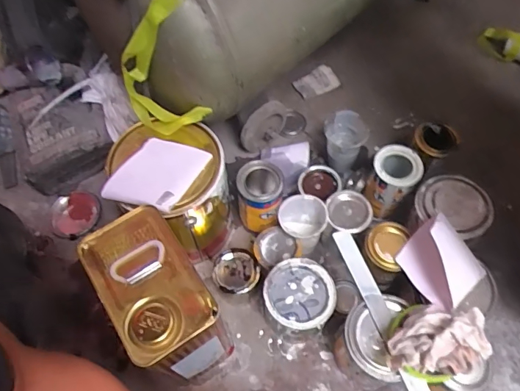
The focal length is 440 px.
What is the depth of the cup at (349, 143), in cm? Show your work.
Endpoints: (345, 109), (345, 176)
Real size ≈ 12.4 cm
Apparent size = 176 − 109 = 67 px
Depth = focal length × real size ÷ apparent size = 440 × 12.4 ÷ 67 = 81.4 cm
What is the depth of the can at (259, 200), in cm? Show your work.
Endpoints: (258, 159), (258, 233)
Real size ≈ 12.6 cm
Apparent size = 233 − 159 = 74 px
Depth = focal length × real size ÷ apparent size = 440 × 12.6 ÷ 74 = 74.9 cm
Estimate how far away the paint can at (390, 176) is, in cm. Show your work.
Endpoints: (414, 150), (367, 199)
Real size ≈ 11.5 cm
Apparent size = √((414 − 367)² + (199 − 150)²) = 68 px
Depth = focal length × real size ÷ apparent size = 440 × 11.5 ÷ 68 = 74.4 cm
